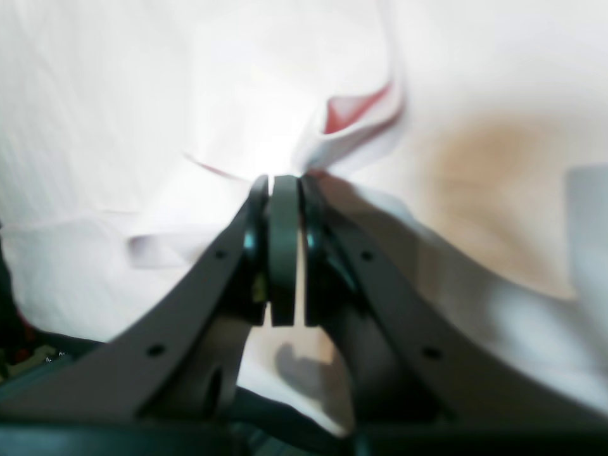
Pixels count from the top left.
1. Of the spot at pixel (581, 201) and the spot at pixel (394, 208), is the latter farther from the camera? (Y/N)
Y
2. Could you check which is nearer to the camera, the spot at pixel (487, 211) or the spot at pixel (21, 236)?
That's the spot at pixel (487, 211).
3. Less than 0.2 m from the camera: is that where the spot at pixel (65, 269) is? (Y/N)
N
